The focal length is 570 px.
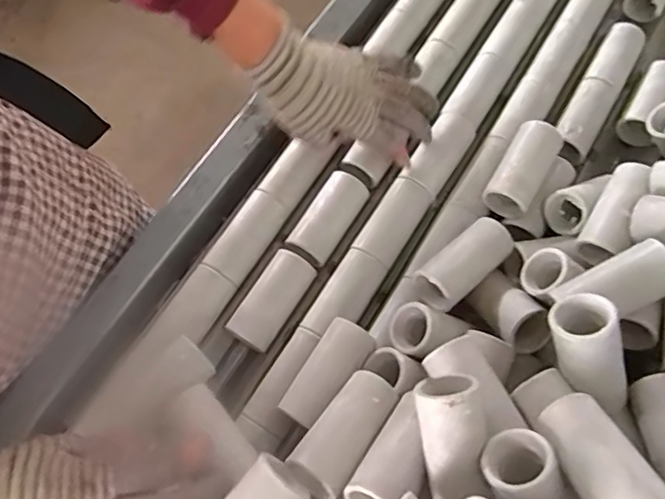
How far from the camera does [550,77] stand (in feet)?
1.84

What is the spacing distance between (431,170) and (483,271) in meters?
0.12

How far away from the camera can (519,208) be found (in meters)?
0.50

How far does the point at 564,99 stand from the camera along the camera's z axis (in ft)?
1.83

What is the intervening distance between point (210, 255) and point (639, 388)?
0.34 m

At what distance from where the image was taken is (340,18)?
0.60 meters

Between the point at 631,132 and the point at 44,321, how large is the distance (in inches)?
21.58

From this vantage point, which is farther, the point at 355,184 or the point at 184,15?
the point at 355,184

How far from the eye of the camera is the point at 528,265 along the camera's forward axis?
1.486 ft

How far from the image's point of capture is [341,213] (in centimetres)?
51.5

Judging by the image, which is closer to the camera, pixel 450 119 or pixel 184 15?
pixel 184 15

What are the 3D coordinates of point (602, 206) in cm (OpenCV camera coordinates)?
(22.2, -3.5, 46.4)

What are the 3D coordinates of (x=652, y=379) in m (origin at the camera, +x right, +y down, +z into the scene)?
(0.216, 0.088, 0.381)

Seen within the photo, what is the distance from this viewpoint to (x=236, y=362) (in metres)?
0.50

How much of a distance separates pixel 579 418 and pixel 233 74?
49.26 inches

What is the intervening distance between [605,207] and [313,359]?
267mm

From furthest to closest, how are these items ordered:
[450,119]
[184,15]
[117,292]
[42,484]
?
[450,119] → [117,292] → [184,15] → [42,484]

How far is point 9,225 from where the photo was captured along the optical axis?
36.7 cm

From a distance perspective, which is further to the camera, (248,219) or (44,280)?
(248,219)

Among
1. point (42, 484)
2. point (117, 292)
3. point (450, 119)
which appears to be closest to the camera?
point (42, 484)

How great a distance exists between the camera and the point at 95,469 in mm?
358

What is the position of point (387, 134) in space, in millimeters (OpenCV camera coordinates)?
(47, -98, 487)

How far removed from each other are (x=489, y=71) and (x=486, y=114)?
0.05m
